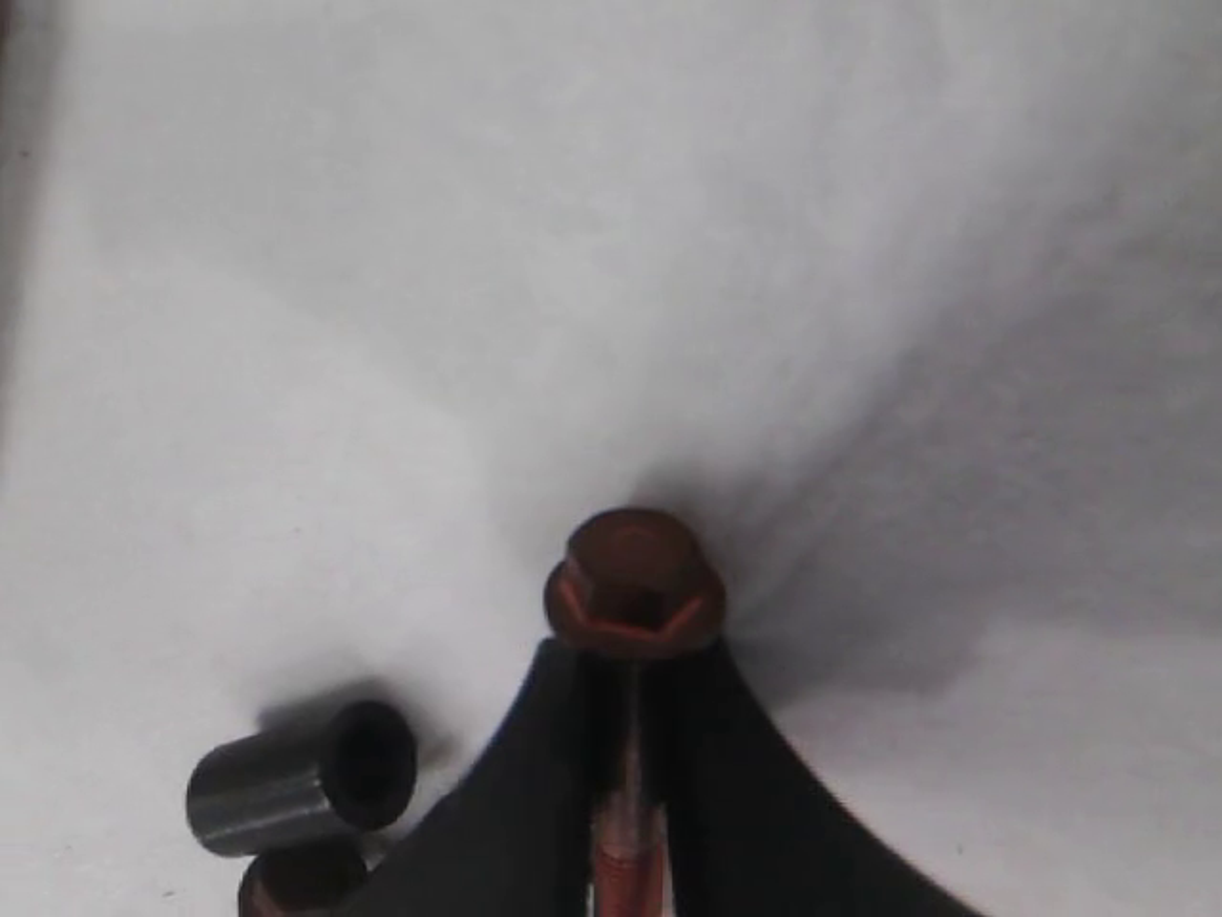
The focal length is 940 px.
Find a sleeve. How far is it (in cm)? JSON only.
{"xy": [302, 776], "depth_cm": 12.6}
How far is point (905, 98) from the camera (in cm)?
8.3
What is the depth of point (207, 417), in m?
0.130
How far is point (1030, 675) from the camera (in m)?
0.100
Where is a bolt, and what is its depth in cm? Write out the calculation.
Pixel: (636, 581)
Opposite edges: (547, 584), (722, 584)
Apparent size = 722 - 547 = 175 px
True size: about 1.9 cm
Depth = focal length * true size / apparent size = 940 * 1.9 / 175 = 10.2 cm
